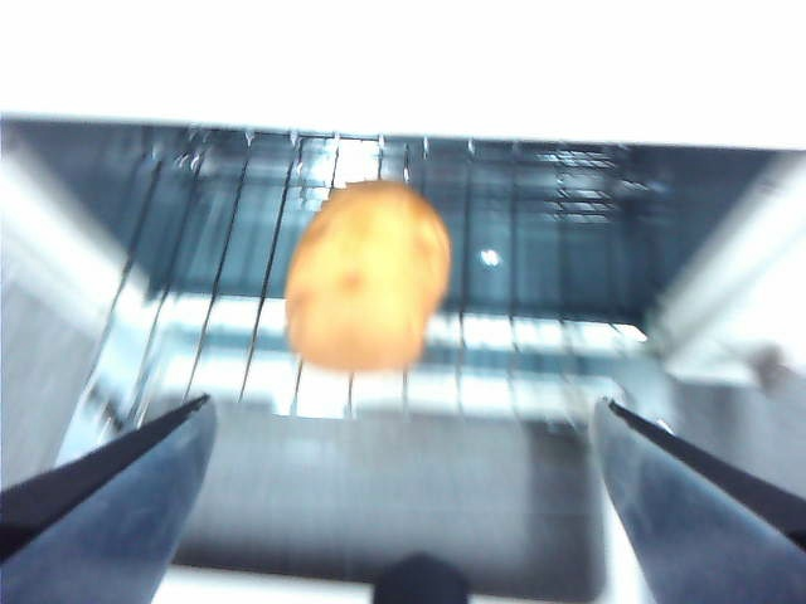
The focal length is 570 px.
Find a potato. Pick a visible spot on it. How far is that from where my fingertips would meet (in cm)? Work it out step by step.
Where the fingertips would meet: pixel (417, 436), depth: about 12.3 cm
Potato: pixel (367, 276), depth: about 20.5 cm
Forward = object depth - fingertip depth = 20.5 - 12.3 = 8.2 cm
Right of the fingertips: about -1.8 cm
Down from the fingertips: about -3.8 cm
Total distance = sqrt(forward^2 + right^2 + down^2) = sqrt(8.2^2 + (-1.8)^2 + (-3.8)^2) = 9.2 cm
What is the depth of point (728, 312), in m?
0.226
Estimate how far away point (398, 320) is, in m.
0.206
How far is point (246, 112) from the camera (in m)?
0.143
